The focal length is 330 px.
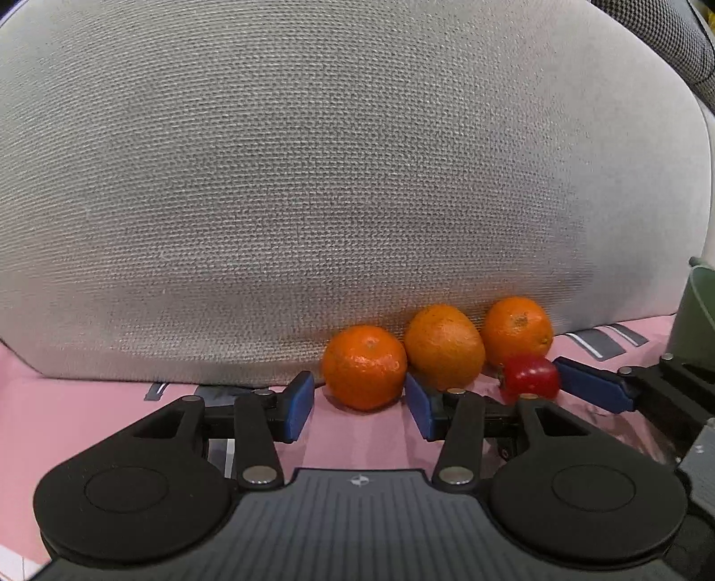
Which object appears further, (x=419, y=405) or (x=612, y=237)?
(x=612, y=237)

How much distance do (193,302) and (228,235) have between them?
0.041 metres

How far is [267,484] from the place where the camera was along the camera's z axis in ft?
0.193

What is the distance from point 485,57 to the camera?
0.438 ft

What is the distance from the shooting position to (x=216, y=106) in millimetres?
118

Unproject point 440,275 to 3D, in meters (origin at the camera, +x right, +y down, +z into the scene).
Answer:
(0.042, -0.014, 0.178)

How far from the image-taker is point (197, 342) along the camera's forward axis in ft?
0.546

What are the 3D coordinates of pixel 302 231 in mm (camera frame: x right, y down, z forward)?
(-28, -32, 151)

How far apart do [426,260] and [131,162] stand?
0.509ft

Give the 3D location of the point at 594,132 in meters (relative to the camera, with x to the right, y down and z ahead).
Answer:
(0.154, -0.112, 0.162)

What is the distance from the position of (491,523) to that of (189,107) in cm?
17.3

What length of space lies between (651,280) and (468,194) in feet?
0.810

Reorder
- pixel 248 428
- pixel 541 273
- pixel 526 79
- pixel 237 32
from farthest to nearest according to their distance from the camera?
pixel 541 273 → pixel 526 79 → pixel 237 32 → pixel 248 428

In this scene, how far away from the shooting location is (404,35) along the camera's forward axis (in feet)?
0.402

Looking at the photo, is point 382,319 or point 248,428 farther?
point 382,319

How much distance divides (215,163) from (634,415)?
0.874ft

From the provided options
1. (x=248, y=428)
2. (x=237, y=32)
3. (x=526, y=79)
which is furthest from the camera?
(x=526, y=79)

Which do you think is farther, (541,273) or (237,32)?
(541,273)

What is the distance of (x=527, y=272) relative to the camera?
0.631 feet

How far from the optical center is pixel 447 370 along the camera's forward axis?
0.163 m

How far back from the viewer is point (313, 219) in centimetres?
14.9

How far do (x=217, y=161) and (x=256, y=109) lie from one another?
0.028 m

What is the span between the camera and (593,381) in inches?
5.13
